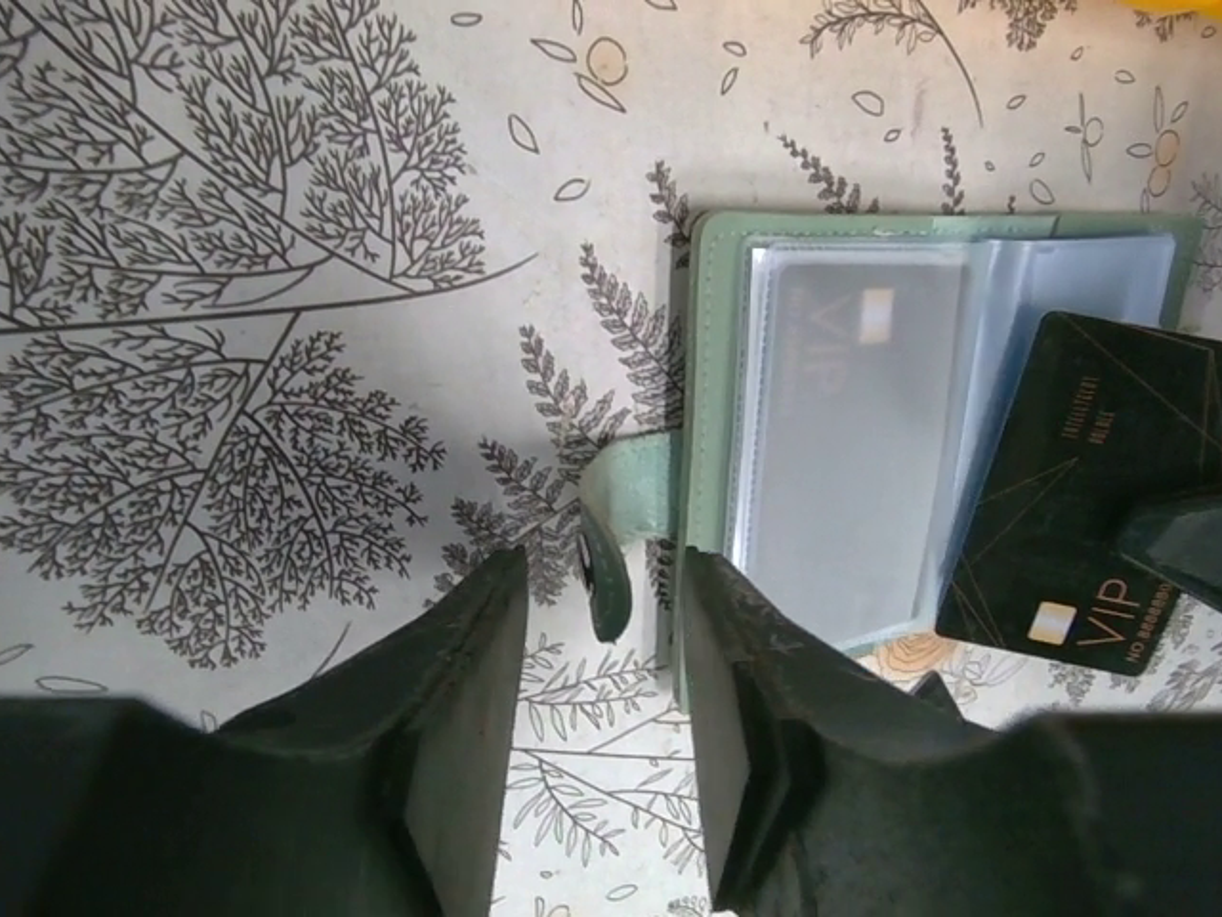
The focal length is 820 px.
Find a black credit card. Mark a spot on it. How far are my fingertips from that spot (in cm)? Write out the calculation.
Where the fingertips would meet: pixel (608, 571), depth ~ 14.9 cm
Black credit card: pixel (1142, 402), depth ~ 18.5 cm
Forward = object depth - fingertip depth = 18.5 - 14.9 = 3.6 cm
Right of the fingertips ~ 12.1 cm
Down from the fingertips ~ -3.4 cm
Distance = sqrt(forward**2 + right**2 + down**2) = sqrt(3.6**2 + 12.1**2 + (-3.4)**2) = 13.1 cm
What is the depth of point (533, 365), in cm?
14.6
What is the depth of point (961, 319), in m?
0.180
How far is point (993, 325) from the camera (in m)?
0.185
